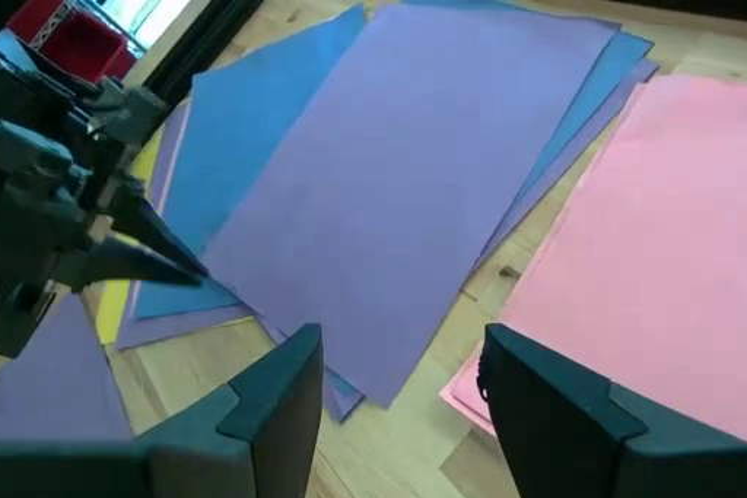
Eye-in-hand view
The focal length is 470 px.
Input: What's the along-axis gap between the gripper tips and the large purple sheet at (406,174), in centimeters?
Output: 26.7 centimeters
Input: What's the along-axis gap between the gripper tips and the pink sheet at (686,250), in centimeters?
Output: 13.8 centimeters
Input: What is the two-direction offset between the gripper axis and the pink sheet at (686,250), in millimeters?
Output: 158 millimeters right, then 24 millimeters down
